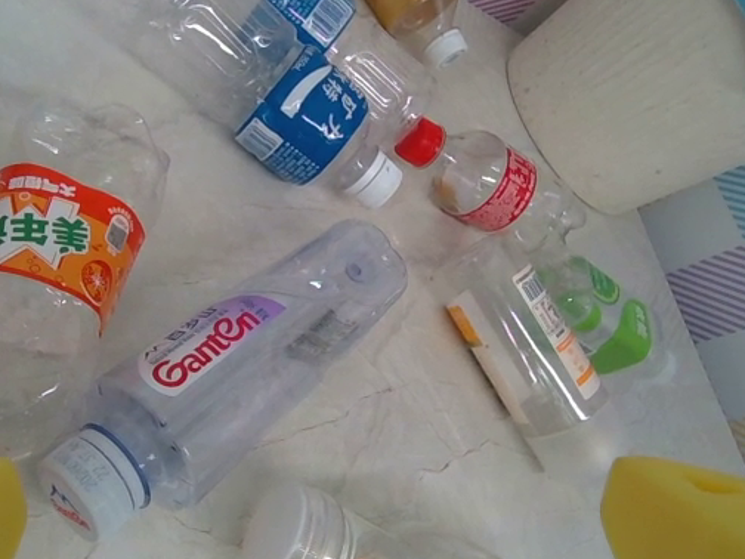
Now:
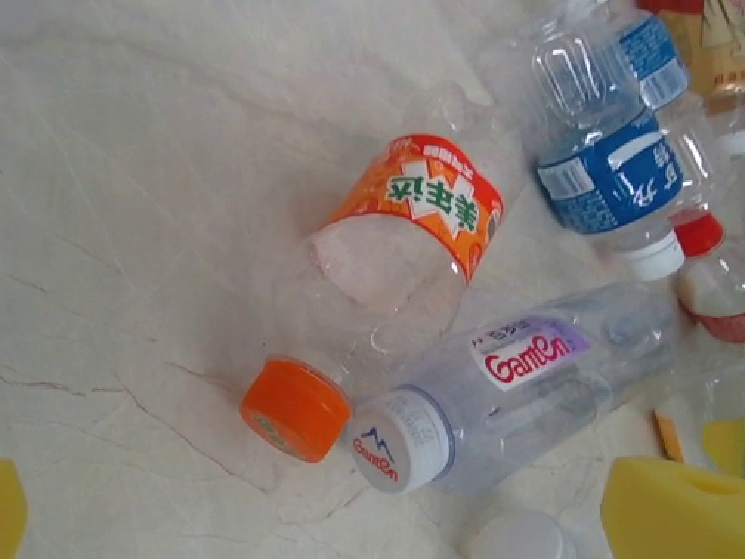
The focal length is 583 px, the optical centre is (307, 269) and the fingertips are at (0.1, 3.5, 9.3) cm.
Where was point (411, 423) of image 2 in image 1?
[79, 468]
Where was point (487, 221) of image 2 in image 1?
[105, 232]
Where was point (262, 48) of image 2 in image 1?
out of view
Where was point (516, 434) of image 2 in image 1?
[204, 431]
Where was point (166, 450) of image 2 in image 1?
out of view
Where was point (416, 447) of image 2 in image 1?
[87, 491]
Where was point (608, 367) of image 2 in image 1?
[319, 317]
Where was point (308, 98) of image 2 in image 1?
out of view
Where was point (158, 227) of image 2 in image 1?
out of view
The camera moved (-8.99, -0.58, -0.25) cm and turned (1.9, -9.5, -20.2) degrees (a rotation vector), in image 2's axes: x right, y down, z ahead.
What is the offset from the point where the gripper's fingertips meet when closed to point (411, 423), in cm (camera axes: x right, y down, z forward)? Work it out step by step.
Same point in image 1: (79, 468)
Lens distortion: small
Without the rotation = (79, 468) rotated by (-1.9, 9.5, 20.2) degrees = (127, 407)
Disparity in x = 127 − 411 = -284 px
Pixels from centre = 127 − 307 = -180 px
Depth = (focal length × move right − pixels from centre × move ahead) ÷ disparity = (583 × (-8.99) − (-180) × (-0.25)) ÷ (-284) = (-5241.17 − 45) ÷ (-284) = -5286.17 ÷ (-284) = 18.6 cm
Right of the camera = (x − centre x) × depth ÷ focal length = (411 − 307) × 18.6 ÷ 583 = 3.3 cm
Down from the camera = (y − centre y) × depth ÷ focal length = (423 − 269) × 18.6 ÷ 583 = 4.9 cm
From the fingertips = (right, down, depth) − fingertips = (3.3, 4.9, 18.6) − (0.1, 3.5, 9.3) = (3.2, 1.4, 9.3) cm
Between the fingers? no
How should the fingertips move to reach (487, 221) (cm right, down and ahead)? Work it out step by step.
Same point in image 1: (105, 232)
Lens distortion: small
Without the rotation = (105, 232) rotated by (-1.9, 9.5, 20.2) degrees = (227, 204)
Disparity in x = 227 − 487 = -260 px
Pixels from centre = 227 − 307 = -80 px
Depth = (focal length × move right − pixels from centre × move ahead) ÷ disparity = (583 × (-8.99) − (-80) × (-0.25)) ÷ (-260) = (-5241.17 − 20) ÷ (-260) = -5261.17 ÷ (-260) = 20.2 cm
Right of the camera = (x − centre x) × depth ÷ focal length = (487 − 307) × 20.2 ÷ 583 = 6.2 cm
Down from the camera = (y − centre y) × depth ÷ focal length = (221 − 269) × 20.2 ÷ 583 = -1.7 cm
From the fingertips = (right, down, depth) − fingertips = (6.2, -1.7, 20.2) − (0.1, 3.5, 9.3) = (6.1, -5.2, 10.9) cm
Between the fingers? no
